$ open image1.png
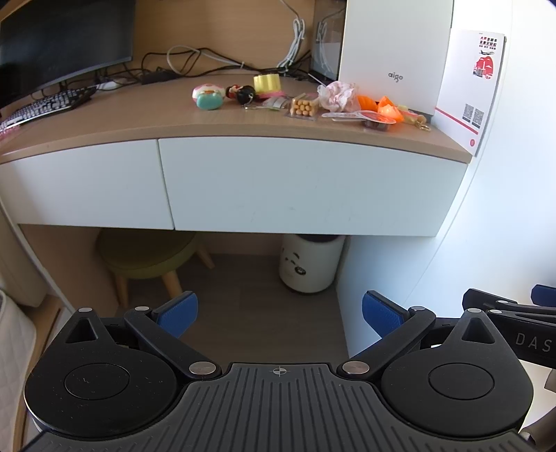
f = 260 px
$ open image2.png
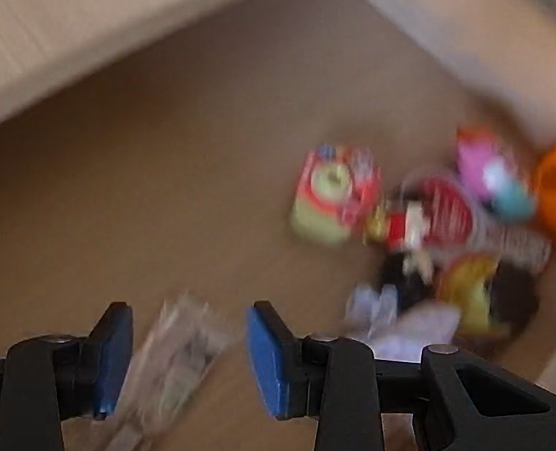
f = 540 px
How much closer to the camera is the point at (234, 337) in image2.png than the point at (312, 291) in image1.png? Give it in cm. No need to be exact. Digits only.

79

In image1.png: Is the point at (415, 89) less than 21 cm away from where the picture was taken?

no

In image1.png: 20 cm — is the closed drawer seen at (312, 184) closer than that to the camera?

no

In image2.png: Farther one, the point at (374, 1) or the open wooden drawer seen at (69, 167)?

point at (374, 1)

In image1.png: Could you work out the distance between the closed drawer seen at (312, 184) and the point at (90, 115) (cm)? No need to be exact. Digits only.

45

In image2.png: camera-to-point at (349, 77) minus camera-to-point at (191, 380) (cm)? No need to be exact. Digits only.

10

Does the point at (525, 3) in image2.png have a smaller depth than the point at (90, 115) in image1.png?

yes

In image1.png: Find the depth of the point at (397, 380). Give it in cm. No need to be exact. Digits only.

5

